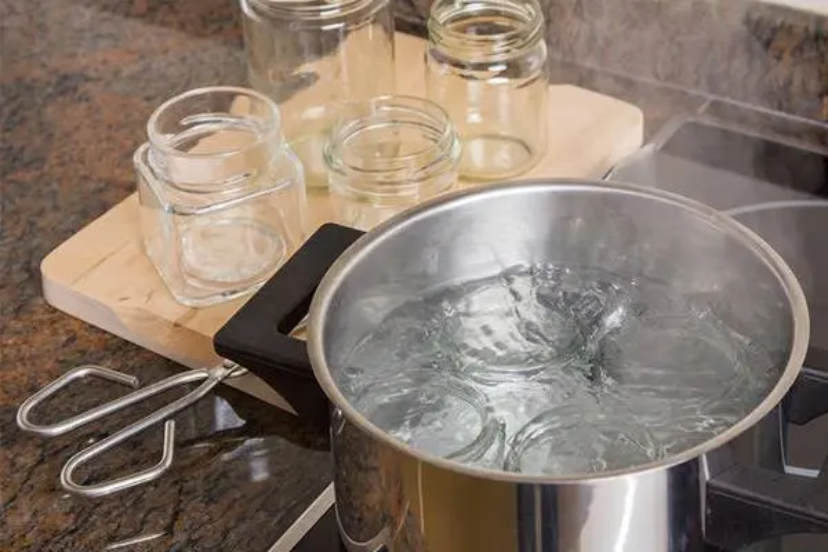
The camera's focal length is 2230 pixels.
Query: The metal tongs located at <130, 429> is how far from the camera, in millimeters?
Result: 1050 millimeters
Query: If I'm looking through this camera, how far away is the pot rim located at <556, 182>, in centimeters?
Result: 100.1 centimeters
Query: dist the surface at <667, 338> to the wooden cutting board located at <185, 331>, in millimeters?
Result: 262 millimeters
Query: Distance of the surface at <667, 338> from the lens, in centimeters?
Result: 98.6 centimeters
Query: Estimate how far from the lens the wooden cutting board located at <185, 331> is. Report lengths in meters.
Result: 1.118 meters
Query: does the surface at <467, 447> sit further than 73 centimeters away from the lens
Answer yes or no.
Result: Yes
